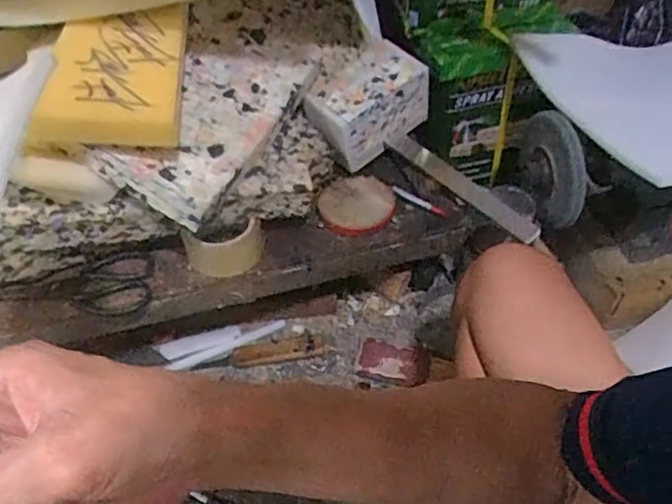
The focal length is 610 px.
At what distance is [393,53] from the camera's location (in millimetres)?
894

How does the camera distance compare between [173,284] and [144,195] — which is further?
[173,284]

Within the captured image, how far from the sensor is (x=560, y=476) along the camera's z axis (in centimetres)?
33.1

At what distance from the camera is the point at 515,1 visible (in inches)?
38.55

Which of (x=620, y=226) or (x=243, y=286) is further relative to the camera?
(x=620, y=226)

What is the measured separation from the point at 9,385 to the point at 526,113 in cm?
94.3

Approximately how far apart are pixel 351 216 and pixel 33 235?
0.388 m

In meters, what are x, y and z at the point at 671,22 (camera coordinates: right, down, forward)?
(0.653, -0.446, 1.203)

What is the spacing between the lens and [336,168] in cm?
89.3

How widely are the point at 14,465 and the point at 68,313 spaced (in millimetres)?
577

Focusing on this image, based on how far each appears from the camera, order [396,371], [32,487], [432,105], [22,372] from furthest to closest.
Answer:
[432,105], [396,371], [22,372], [32,487]

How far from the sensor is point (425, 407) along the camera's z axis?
307mm

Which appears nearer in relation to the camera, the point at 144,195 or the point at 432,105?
the point at 144,195

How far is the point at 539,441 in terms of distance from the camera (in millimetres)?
329

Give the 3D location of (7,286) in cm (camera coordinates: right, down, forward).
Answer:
(-40.4, 4.2, 74.1)

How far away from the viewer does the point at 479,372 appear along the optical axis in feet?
1.824

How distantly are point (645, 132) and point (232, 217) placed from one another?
2.634 ft

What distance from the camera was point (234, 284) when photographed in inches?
30.49

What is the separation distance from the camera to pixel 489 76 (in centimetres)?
96.2

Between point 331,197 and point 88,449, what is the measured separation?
633 mm

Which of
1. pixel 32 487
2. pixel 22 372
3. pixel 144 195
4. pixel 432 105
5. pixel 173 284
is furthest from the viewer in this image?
pixel 432 105

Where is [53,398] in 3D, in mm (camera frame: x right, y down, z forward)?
(-107, 56, 226)

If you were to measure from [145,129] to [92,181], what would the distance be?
9.9 cm
